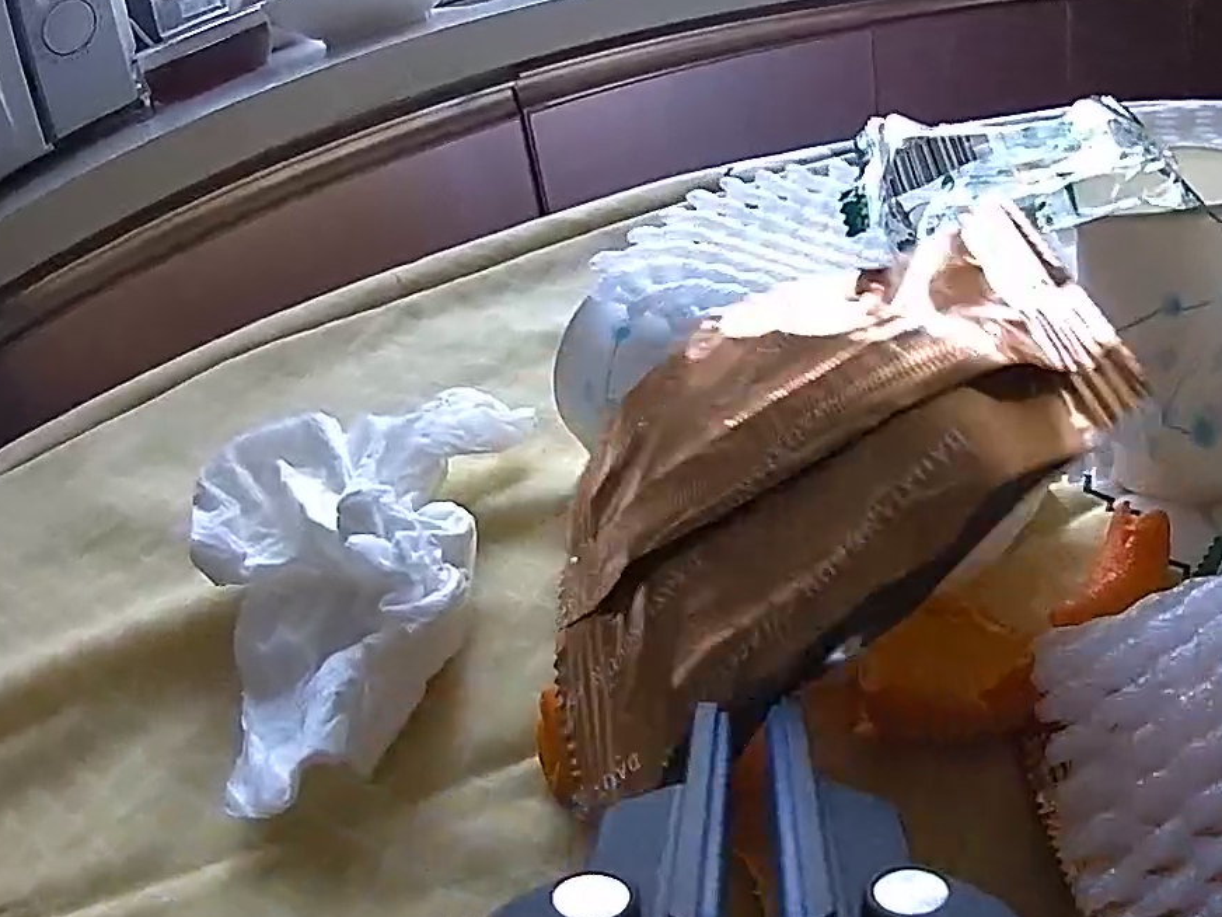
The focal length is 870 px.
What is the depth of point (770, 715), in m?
0.122
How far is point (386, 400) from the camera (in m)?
0.274
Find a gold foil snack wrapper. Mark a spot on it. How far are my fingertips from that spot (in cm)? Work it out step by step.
Where the fingertips would meet: at (740, 731), depth ~ 13.1 cm
Gold foil snack wrapper: at (791, 483), depth ~ 12.9 cm
Ahead = object depth - fingertip depth = 12.9 - 13.1 = -0.2 cm
Right of the fingertips ~ 0.8 cm
Down from the fingertips ~ -3.8 cm
Total distance = sqrt(ahead**2 + right**2 + down**2) = sqrt((-0.2)**2 + 0.8**2 + (-3.8)**2) = 3.9 cm
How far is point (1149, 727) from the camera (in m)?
0.110
